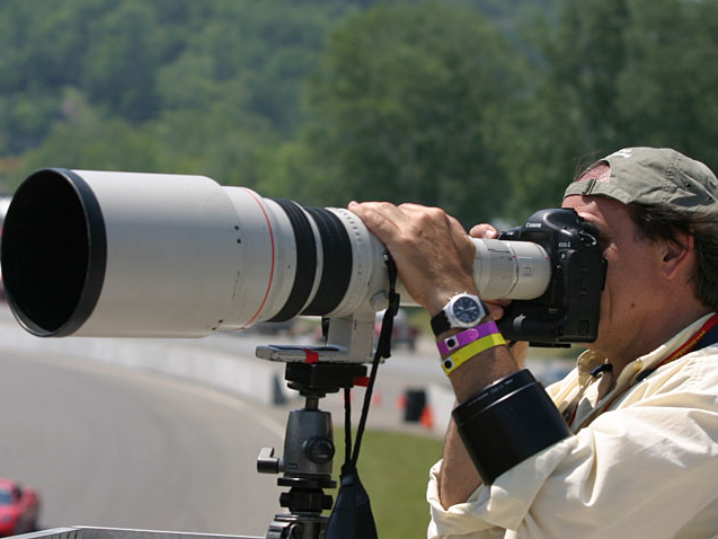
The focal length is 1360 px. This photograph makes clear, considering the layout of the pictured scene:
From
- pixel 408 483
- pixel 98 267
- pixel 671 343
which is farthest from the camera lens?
pixel 408 483

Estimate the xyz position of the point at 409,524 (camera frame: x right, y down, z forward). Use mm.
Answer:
(915, 4605, 24445)

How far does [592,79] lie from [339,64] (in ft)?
58.6

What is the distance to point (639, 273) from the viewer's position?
2871mm

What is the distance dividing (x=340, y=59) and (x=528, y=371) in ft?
252

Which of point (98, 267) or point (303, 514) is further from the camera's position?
point (303, 514)

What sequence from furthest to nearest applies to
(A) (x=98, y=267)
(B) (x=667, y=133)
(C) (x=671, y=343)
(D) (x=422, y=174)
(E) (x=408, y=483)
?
1. (D) (x=422, y=174)
2. (B) (x=667, y=133)
3. (E) (x=408, y=483)
4. (C) (x=671, y=343)
5. (A) (x=98, y=267)

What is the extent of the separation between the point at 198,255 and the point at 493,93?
76211 millimetres

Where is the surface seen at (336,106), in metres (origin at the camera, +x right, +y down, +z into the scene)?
(-1.28, -9.22, 77.09)

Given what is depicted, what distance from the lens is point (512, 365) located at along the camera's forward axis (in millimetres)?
2616

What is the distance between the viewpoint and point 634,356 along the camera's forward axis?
9.65 ft

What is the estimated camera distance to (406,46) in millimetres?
77193

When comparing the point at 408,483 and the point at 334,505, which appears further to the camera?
the point at 408,483

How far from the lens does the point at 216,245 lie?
247 centimetres

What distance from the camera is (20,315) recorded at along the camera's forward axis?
2.64m

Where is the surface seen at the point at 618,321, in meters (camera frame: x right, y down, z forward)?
(0.55, 0.11, 2.90)

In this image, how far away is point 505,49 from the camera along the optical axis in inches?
3117

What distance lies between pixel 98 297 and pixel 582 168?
1335 millimetres

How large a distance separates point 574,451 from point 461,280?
1.46 ft

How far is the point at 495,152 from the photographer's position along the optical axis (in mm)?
76019

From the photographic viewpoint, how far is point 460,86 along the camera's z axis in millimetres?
76459

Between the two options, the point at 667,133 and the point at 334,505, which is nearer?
the point at 334,505

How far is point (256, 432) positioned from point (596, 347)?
32946 millimetres
